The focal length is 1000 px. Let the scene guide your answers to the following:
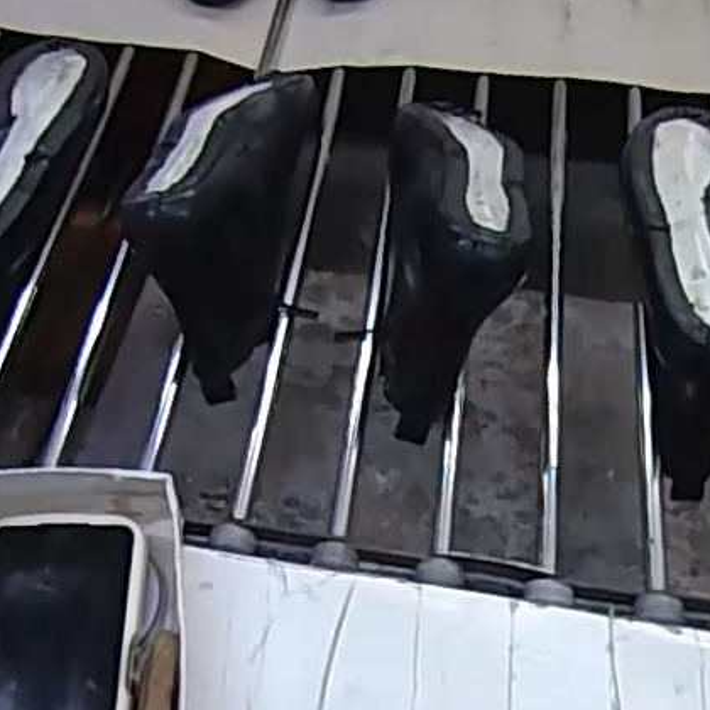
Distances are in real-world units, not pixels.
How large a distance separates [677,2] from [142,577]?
25.81 inches

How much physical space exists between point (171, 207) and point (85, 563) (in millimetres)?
216

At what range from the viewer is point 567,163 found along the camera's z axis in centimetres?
74.2

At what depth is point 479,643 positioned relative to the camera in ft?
1.598

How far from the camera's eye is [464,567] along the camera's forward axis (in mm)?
549

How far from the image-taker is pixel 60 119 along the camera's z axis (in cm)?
69.1

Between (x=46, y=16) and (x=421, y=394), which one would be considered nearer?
(x=421, y=394)

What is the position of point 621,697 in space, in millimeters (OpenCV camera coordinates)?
(124, 160, 471)

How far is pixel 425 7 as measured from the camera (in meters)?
0.842

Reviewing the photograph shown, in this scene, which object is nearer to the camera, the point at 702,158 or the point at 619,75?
the point at 702,158

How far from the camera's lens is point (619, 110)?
0.771m

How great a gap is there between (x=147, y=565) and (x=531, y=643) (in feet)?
0.624

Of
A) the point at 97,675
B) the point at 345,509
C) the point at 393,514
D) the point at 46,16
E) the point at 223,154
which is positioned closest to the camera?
the point at 97,675

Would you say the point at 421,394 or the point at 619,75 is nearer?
the point at 421,394

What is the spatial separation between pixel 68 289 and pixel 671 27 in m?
0.529

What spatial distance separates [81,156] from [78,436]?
226mm

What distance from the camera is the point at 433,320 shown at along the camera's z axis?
57.8 cm

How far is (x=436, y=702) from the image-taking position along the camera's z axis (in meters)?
0.472

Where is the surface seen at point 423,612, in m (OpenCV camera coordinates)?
(0.034, 0.127, 0.496)

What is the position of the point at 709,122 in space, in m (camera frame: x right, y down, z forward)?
(0.242, -0.159, 0.685)

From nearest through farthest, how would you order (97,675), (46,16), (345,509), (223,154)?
(97,675)
(345,509)
(223,154)
(46,16)

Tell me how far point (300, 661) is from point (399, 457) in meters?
0.307

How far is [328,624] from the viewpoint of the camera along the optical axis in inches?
19.48
